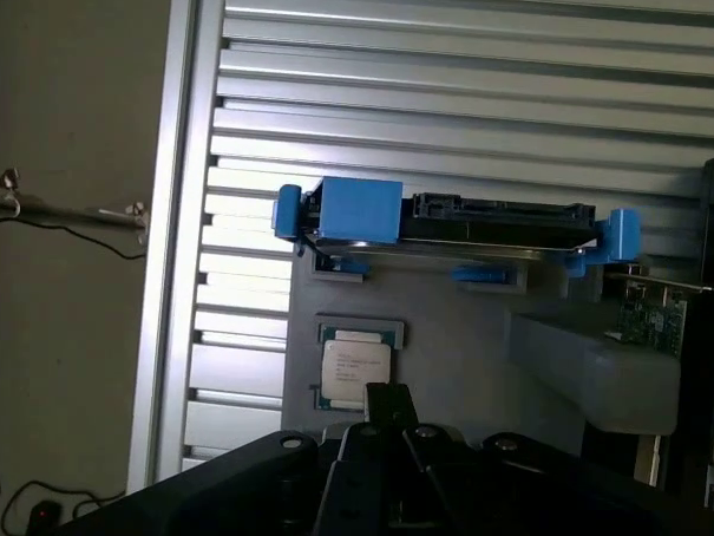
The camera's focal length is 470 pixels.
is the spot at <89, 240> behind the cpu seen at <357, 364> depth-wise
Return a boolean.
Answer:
True
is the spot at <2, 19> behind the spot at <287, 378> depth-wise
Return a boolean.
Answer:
True
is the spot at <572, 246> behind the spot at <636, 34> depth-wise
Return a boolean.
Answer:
False
